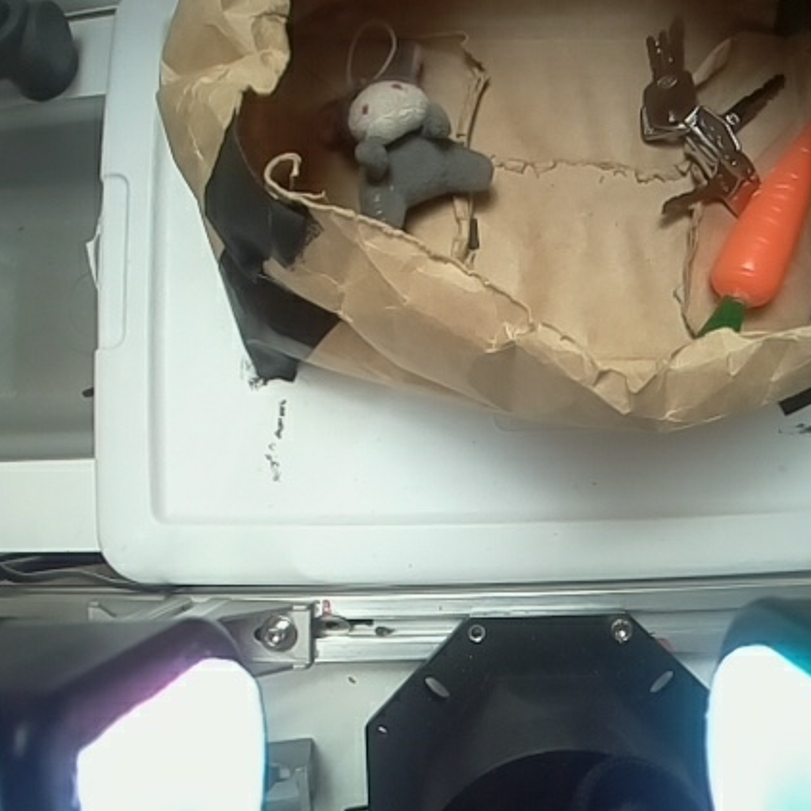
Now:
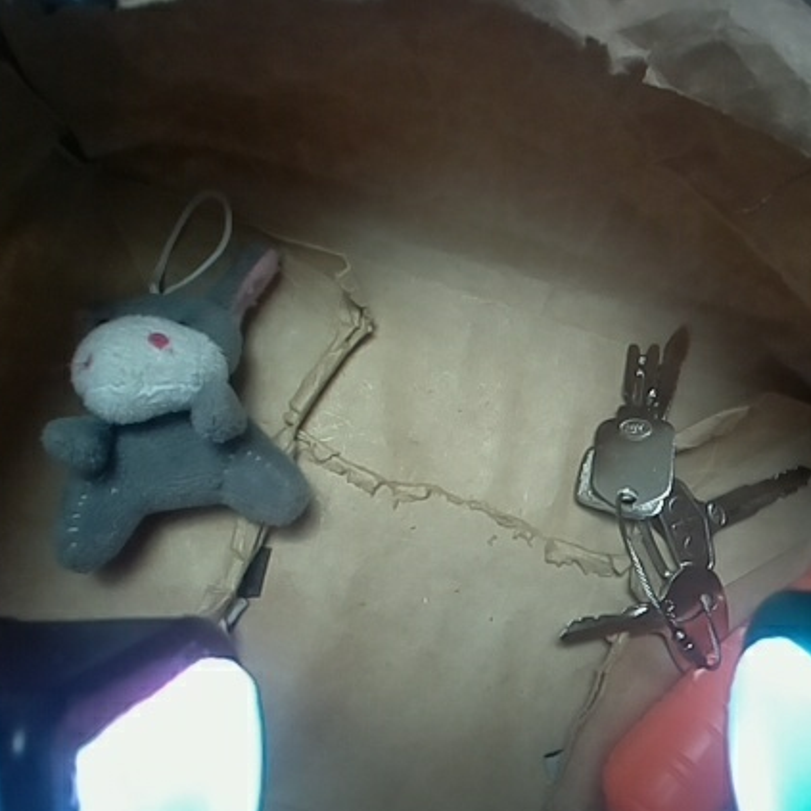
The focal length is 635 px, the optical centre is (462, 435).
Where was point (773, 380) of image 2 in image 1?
[743, 30]
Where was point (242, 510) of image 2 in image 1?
[460, 186]
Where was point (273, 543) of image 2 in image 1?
[476, 215]
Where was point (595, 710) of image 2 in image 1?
[696, 256]
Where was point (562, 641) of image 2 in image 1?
[663, 223]
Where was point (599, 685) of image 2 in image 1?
[693, 241]
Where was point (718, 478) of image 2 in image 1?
[727, 100]
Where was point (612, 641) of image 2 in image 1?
[693, 209]
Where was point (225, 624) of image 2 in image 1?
[466, 265]
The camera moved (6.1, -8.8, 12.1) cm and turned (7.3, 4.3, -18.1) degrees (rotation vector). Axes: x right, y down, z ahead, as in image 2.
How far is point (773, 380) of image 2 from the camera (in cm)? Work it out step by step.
Same point in image 1: (743, 30)
Lens distortion: too large to triangulate
Depth by eye: about 19.0 cm
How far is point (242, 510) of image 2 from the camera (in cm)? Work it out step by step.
Same point in image 1: (460, 186)
Lens distortion: small
Corrected for the turn = (460, 186) rotated by (-7.3, -4.3, 18.1) degrees = (476, 278)
Parallax in x = 476 - 242 = 234 px
Pixels from centre = 476 - 462 = 14 px
Depth = (focal length * move right - pixels from centre * move ahead) / parallax = (635 * 6.1 - 14 * 12.1) / 234 = (3873.5 - 169.4) / 234 = 3704.1 / 234 = 15.8 cm
